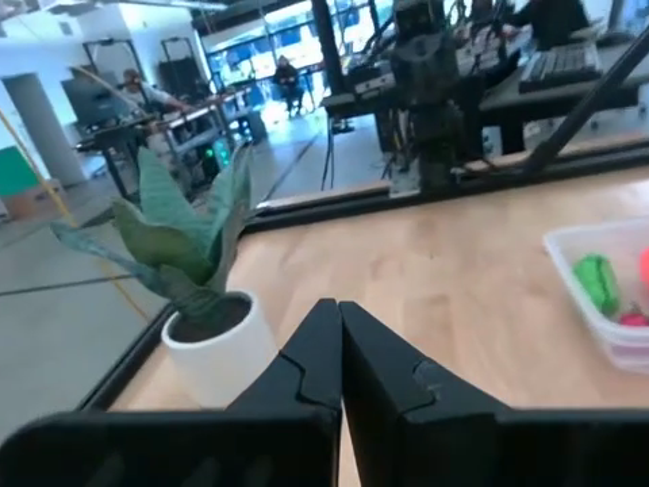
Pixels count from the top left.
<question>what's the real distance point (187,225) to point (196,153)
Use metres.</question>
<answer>~4.554 m</answer>
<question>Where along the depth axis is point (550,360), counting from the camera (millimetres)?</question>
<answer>~359 mm</answer>
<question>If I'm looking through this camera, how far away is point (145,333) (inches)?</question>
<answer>~20.9 in</answer>
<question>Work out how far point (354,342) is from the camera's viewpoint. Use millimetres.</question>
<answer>~84 mm</answer>
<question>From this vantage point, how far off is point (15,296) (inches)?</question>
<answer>~128.8 in</answer>
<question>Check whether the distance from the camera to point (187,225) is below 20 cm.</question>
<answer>no</answer>
